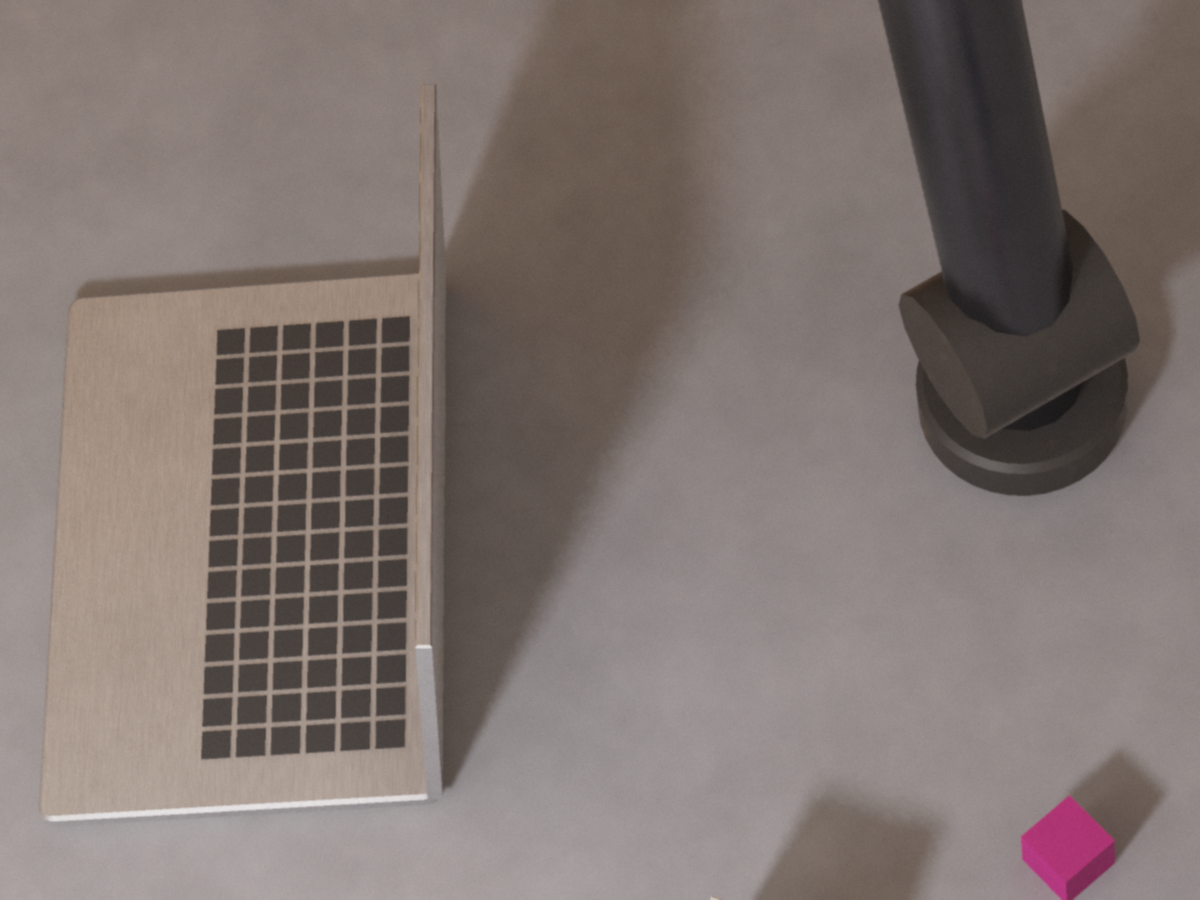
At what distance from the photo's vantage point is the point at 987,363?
192.4 centimetres

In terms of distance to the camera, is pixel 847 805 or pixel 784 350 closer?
pixel 847 805

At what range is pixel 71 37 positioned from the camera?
2.245m

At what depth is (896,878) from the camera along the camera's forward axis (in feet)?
6.366

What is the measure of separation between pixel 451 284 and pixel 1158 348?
40.2 cm

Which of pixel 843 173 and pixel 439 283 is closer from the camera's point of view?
pixel 439 283

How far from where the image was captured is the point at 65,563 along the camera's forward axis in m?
2.071

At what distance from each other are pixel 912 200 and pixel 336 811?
479 millimetres

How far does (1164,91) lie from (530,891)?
0.591 meters

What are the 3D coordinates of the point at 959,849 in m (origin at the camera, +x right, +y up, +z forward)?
(0.187, -0.208, 1.943)

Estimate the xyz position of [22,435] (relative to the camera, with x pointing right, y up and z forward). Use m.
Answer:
(-0.329, 0.008, 2.125)

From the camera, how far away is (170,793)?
6.562ft

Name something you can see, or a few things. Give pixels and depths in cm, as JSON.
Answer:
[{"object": "block", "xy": [1068, 849], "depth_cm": 190.0}]

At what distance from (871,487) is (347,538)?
0.289 m

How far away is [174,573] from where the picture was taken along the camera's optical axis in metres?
2.060

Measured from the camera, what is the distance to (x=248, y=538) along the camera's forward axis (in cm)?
206.2

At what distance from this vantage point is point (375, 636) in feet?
6.650
